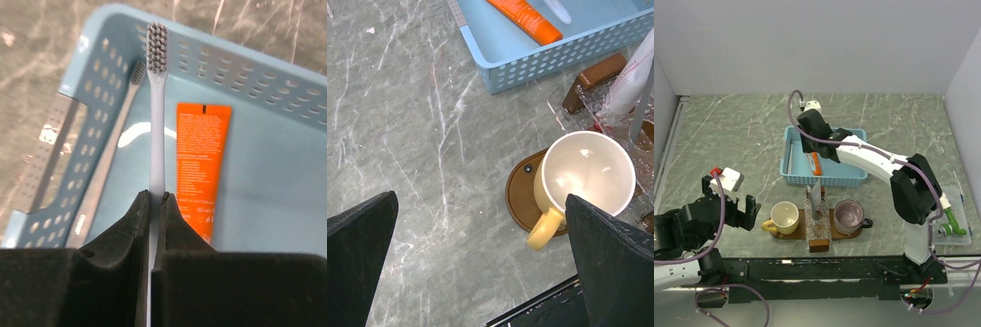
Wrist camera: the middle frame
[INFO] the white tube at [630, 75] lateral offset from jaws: 13.2 centimetres to the right
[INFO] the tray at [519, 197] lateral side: right
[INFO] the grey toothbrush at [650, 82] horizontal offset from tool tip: 13.7 centimetres to the right
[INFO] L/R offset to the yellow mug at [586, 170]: 10.6 centimetres to the right
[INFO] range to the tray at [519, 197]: 34.8 centimetres
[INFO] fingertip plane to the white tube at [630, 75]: 15.6 centimetres
